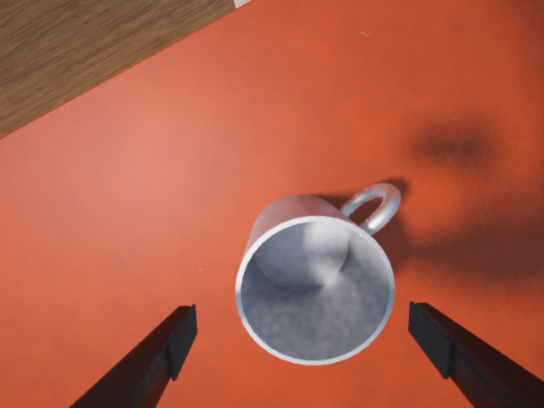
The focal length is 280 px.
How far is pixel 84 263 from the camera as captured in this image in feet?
0.849

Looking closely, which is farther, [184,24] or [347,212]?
[184,24]

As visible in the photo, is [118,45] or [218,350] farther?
[118,45]

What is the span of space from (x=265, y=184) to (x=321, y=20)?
0.458 ft

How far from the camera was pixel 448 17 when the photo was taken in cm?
22.3

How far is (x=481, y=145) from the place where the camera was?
23.8 centimetres

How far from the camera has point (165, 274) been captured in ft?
0.852

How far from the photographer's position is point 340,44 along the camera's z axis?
0.743 feet

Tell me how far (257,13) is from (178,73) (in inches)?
3.15

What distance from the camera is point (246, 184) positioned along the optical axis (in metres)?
0.246

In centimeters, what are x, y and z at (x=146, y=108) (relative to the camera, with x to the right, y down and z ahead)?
(-10.6, -8.1, 23.6)

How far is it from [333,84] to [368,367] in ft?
0.874

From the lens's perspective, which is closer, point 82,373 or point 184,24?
point 82,373

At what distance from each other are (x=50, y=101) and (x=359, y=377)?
103.0cm

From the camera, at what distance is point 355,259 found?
0.226 meters

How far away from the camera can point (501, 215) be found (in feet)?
0.813

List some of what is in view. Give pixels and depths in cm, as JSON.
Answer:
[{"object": "mug", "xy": [317, 277], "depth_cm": 25.5}]

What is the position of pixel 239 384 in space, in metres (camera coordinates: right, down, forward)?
(-0.033, 0.180, 0.278)
